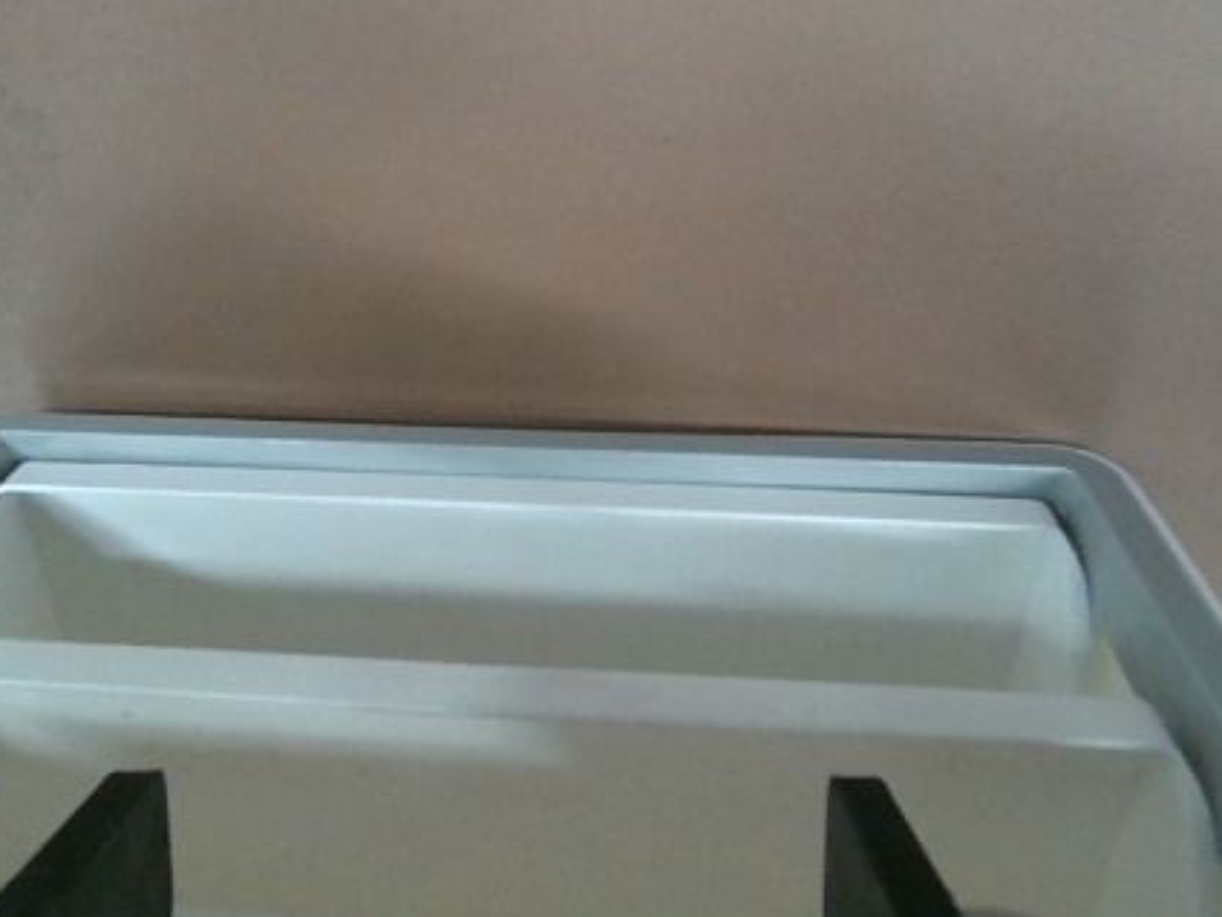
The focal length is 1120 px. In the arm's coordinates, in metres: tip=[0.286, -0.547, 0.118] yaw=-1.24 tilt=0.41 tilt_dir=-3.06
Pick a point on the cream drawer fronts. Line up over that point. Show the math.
Cream drawer fronts: at (500, 722)
Spot straight below the gripper: (498, 838)
Offset right in the image ≈ -0.005 m
Offset up in the image ≈ -0.010 m (measured parallel to the ground, though from here the point appears above the landing spot)
Image right, in the arm's axes = (cos(yaw), sin(yaw)) = (cos(-1.24), sin(-1.24)) = (0.325, -0.946)
Image up, in the arm's axes = (-sin(yaw), cos(yaw)) = (0.946, 0.325)
Move = offset right * image right + offset up * image up = -0.005 * (0.325, -0.946) + (-0.010) * (0.946, 0.325) = (-0.011, 0.001) m
New position = tip + move = (0.286, -0.547) + (-0.011, 0.001) = (0.275, -0.546) m
Distance to move = sqrt((-0.011)^2 + 0.001^2) = 0.011 m
Lined up already (within 0.02 m)? 0.011 < 0.02, so yes
